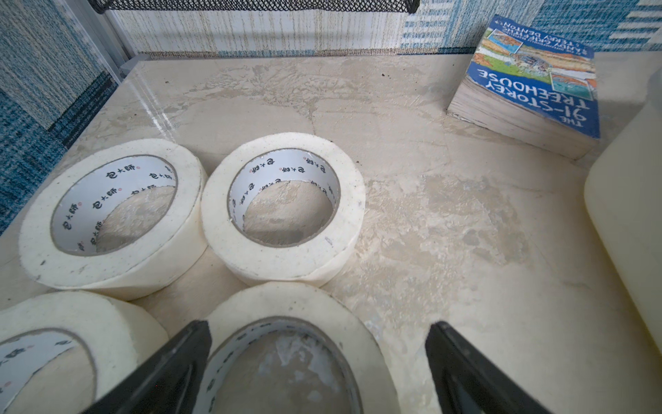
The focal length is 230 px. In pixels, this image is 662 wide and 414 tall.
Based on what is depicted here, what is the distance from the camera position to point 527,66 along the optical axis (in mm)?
265

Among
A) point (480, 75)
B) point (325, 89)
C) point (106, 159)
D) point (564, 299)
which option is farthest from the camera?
point (325, 89)

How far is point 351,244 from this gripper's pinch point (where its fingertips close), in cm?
5.8

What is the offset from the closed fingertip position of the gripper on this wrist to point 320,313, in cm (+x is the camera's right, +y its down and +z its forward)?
(-0.1, 0.4, 2.6)

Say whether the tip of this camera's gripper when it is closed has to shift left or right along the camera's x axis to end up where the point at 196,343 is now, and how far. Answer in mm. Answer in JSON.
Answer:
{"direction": "left", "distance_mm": 45}

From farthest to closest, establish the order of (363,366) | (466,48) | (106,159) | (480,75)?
(466,48) > (480,75) > (106,159) > (363,366)

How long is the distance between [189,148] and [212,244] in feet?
0.463

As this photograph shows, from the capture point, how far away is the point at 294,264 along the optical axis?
13.7 centimetres

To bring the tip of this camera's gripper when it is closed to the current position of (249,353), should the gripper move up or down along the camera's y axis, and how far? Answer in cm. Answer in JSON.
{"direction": "down", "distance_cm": 3.7}

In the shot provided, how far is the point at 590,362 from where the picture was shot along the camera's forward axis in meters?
0.138

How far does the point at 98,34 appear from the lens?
0.316 meters

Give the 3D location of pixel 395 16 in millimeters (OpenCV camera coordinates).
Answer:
(107, -252, 337)

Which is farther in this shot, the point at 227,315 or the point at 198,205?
the point at 198,205

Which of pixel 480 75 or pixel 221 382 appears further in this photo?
pixel 480 75

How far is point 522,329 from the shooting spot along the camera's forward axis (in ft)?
0.485

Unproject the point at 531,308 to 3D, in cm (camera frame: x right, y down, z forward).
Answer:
(13.9, 6.7, 15.4)

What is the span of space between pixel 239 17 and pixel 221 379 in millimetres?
397

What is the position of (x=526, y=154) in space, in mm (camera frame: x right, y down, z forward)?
(203, -44, 231)

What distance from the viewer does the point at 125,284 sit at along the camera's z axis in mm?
139

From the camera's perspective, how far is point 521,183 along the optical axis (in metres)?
0.211

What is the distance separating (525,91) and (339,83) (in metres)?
0.202

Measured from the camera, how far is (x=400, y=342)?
14.5 centimetres

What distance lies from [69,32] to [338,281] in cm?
43.6

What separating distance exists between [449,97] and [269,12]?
269 millimetres

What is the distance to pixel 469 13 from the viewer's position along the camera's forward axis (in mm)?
337

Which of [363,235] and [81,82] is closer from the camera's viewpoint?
[363,235]

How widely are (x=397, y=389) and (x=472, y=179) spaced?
0.174 meters
